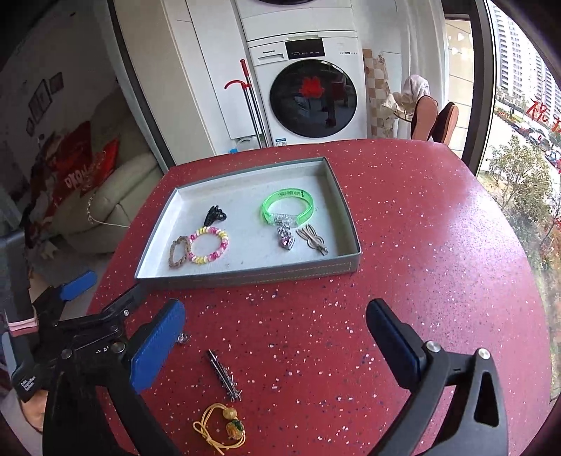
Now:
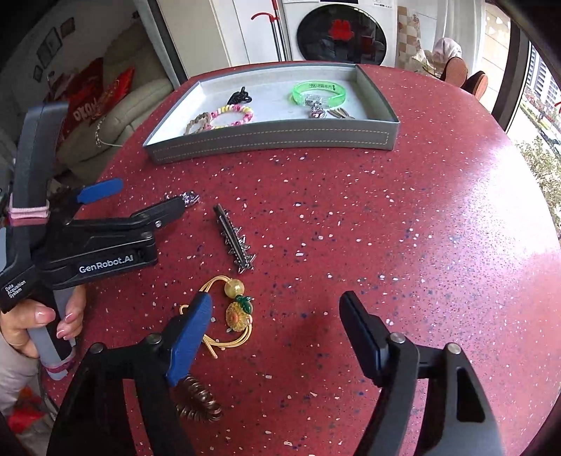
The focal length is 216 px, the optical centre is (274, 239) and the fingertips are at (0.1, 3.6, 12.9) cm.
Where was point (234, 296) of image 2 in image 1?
[230, 419]
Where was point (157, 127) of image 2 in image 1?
[145, 251]
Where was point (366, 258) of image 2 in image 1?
[327, 386]
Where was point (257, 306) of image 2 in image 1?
[247, 424]
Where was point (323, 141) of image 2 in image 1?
[291, 277]
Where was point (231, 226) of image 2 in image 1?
[221, 367]
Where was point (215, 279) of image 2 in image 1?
[214, 406]
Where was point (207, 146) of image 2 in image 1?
[191, 283]
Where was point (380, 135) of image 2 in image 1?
[343, 266]
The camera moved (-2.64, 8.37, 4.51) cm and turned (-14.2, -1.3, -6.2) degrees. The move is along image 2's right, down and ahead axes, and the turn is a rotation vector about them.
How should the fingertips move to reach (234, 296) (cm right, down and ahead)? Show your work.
In image 1: (230, 419)
Lens distortion: too large to triangulate
Depth by eye ≈ 14.0 cm
Right of the camera ≈ -2.7 cm
Down from the camera ≈ 3.9 cm
Offset = (right, down, depth) - fingertips = (-2.7, 3.9, 14.0) - (0.1, 3.6, 12.9) = (-2.8, 0.3, 1.1) cm
Between the fingers? maybe
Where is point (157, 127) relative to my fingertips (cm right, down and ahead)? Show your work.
In image 1: (145, 251)
Lens distortion: too large to triangulate
Depth by eye ≈ 23.4 cm
Right of the camera ≈ -15.9 cm
Down from the camera ≈ -15.2 cm
Offset = (right, down, depth) - fingertips = (-15.9, -15.2, 23.4) - (0.1, 3.6, 12.9) = (-16.0, -18.8, 10.5) cm
Between the fingers? no
